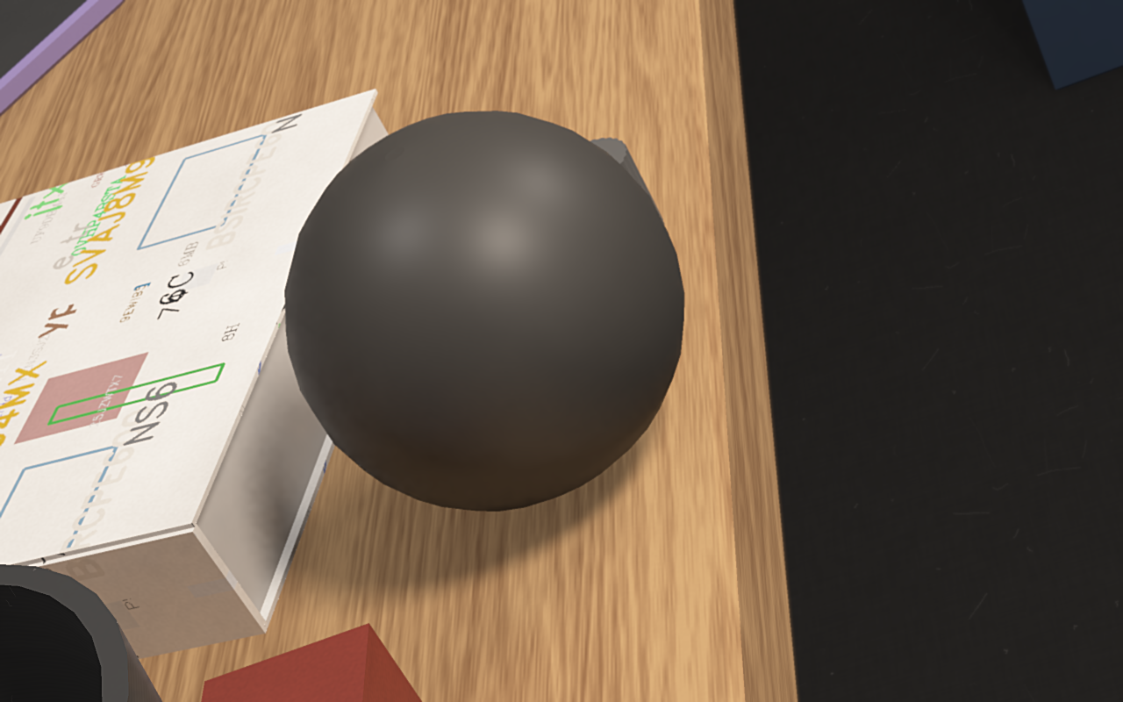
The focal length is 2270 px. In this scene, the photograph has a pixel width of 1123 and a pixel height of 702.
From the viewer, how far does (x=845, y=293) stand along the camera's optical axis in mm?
1977

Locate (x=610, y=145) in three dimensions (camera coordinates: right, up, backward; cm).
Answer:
(0.9, 4.0, -43.6)

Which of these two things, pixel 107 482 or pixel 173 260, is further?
pixel 173 260

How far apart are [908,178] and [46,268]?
5.419 ft

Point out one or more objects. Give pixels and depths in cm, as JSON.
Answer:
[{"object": "ball", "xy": [484, 311], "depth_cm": 34.6}]

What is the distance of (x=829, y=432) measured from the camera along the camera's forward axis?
72.39 inches

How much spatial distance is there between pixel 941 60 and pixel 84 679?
6.638 feet

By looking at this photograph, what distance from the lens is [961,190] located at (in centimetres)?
202.1

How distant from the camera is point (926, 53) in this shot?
2.227m

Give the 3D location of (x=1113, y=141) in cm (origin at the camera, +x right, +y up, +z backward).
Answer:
(48.2, 18.3, -197.9)

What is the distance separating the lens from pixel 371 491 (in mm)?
414

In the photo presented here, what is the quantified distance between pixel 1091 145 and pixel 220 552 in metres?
1.695

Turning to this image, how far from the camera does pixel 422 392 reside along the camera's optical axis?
0.350m

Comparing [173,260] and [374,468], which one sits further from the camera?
[173,260]

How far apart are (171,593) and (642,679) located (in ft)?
0.306

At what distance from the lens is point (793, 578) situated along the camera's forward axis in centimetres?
172.2

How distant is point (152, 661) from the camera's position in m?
0.403
